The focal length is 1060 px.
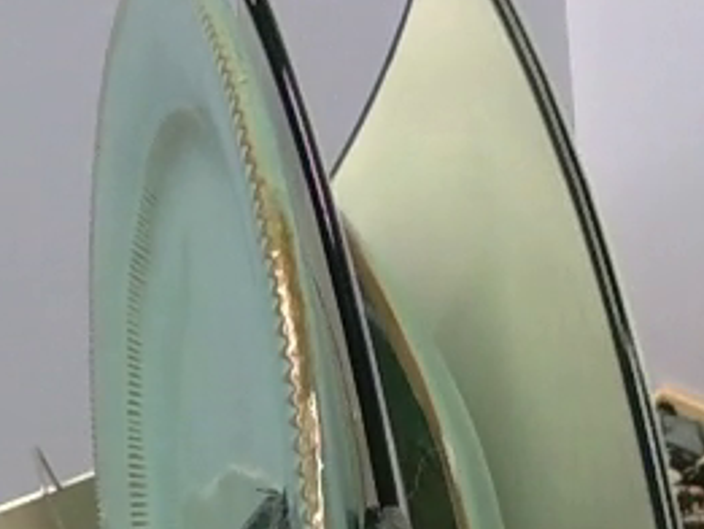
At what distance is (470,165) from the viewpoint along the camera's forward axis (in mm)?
242

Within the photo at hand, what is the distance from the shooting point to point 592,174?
80.4cm

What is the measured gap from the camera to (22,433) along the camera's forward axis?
0.538 metres

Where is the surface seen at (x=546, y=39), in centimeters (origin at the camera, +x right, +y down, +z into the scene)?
(13.4, -15.3, 74.8)

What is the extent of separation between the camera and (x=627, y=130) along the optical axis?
0.764 metres

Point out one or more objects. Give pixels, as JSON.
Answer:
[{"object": "pale green plate", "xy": [184, 287]}]

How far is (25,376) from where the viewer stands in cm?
53.2

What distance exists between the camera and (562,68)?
765 millimetres

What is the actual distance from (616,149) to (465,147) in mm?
563

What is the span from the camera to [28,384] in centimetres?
53.3

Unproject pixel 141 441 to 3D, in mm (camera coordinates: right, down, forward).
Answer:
(-54, 45, 268)

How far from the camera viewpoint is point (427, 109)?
0.262 metres
